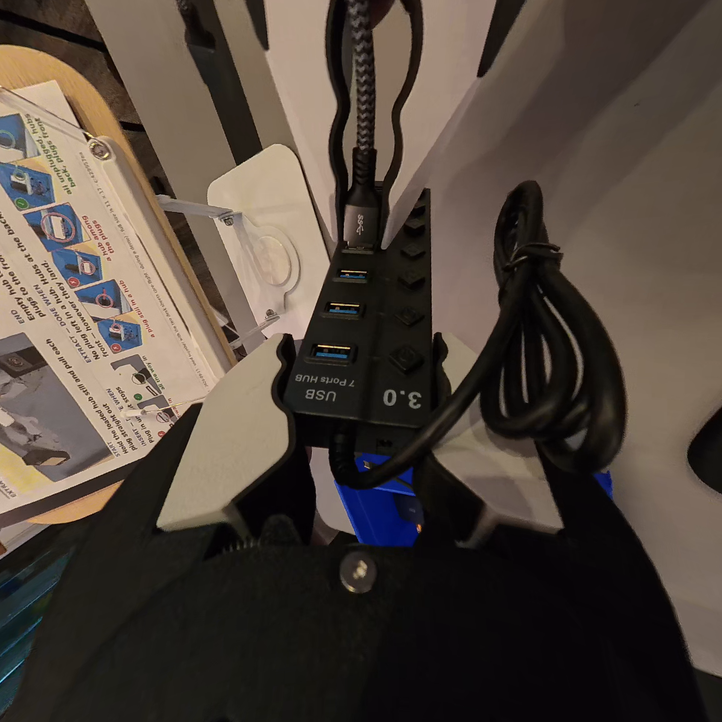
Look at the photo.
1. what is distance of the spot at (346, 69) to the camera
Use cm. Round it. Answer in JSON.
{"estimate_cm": 12}
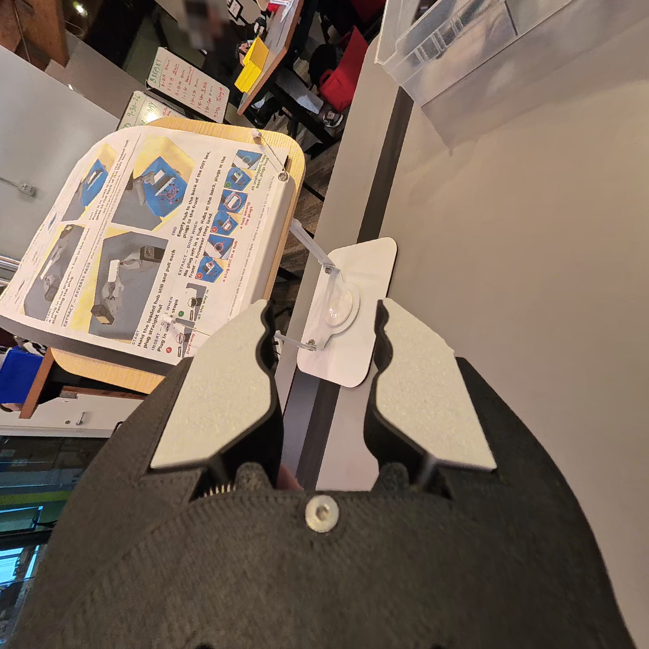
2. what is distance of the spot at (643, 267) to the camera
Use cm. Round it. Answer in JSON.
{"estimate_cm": 20}
